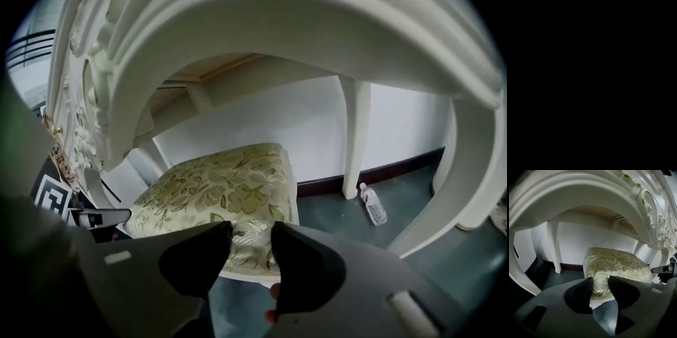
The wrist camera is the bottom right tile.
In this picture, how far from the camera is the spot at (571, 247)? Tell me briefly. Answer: Around 0.480 metres.
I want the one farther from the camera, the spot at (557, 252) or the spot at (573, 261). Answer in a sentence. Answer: The spot at (573, 261) lies farther out.
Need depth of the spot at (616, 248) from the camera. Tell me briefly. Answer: Approximately 0.524 metres.
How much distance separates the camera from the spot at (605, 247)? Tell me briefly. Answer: About 0.510 metres.
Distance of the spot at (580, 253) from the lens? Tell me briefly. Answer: Estimated at 0.521 metres.
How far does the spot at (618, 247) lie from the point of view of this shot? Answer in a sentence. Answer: It's 0.514 metres away.
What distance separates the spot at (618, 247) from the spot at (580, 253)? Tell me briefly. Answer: ~0.429 metres
